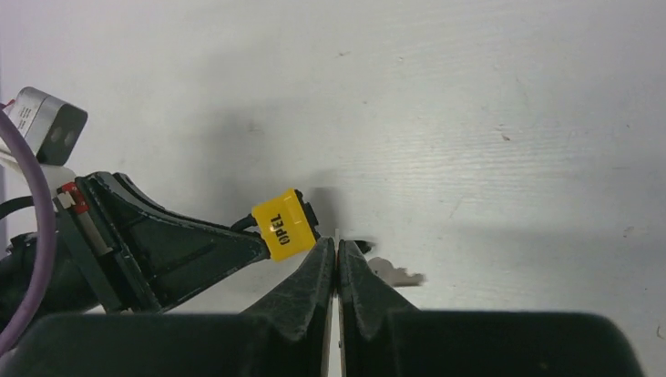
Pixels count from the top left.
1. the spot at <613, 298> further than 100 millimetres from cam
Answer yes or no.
yes
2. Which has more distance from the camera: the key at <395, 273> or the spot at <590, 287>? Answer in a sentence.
Of the spot at <590, 287> and the key at <395, 273>, the more distant from the viewpoint is the key at <395, 273>.
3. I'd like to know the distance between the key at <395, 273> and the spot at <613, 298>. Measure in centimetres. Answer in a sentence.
The direct distance between the key at <395, 273> and the spot at <613, 298> works out to 13 centimetres.
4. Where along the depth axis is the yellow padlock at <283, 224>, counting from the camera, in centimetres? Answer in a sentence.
From where the picture was taken, the yellow padlock at <283, 224> is about 28 centimetres away.
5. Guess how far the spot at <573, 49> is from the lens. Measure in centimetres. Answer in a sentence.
The spot at <573, 49> lies at roughly 23 centimetres from the camera.
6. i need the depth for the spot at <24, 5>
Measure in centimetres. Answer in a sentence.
The z-distance from the camera to the spot at <24, 5> is 55 centimetres.
